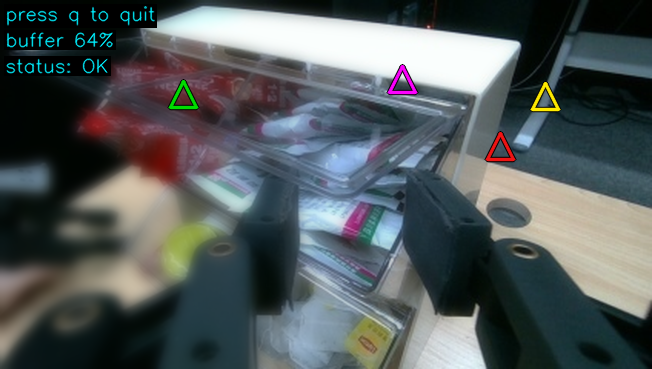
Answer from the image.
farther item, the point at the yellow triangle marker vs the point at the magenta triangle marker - The point at the yellow triangle marker.
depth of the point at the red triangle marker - 150.8cm.
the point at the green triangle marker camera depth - 21.0cm.
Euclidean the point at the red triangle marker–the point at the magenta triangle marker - 155.9cm.
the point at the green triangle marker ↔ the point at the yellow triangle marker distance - 180.6cm.
